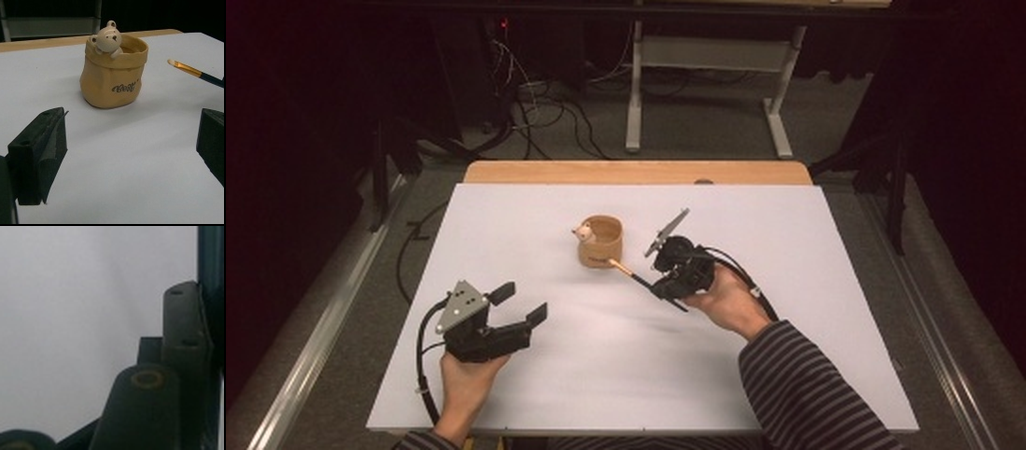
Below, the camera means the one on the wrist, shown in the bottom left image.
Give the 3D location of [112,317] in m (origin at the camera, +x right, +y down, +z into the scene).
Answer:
(0.001, -0.008, 0.163)

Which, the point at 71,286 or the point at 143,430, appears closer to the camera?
the point at 143,430

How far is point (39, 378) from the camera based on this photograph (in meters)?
0.167

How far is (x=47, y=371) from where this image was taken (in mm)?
167

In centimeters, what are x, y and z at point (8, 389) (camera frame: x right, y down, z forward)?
(-4.0, 2.0, 16.9)

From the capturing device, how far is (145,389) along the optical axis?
0.229 feet

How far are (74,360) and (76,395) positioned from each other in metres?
0.014

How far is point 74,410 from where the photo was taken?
0.540ft

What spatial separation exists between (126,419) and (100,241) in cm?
11.4

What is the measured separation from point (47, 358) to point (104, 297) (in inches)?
1.31

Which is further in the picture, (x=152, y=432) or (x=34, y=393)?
(x=34, y=393)

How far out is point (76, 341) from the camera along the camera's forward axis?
6.51 inches

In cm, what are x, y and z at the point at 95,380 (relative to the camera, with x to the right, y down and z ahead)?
(-0.6, 1.7, 16.4)

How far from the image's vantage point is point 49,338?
0.549 feet

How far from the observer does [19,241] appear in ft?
0.559

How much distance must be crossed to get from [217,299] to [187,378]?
24mm

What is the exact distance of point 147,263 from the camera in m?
0.162

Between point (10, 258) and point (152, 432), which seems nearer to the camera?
point (152, 432)

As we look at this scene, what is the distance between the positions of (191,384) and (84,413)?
9.4 centimetres

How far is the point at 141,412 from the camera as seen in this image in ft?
0.212
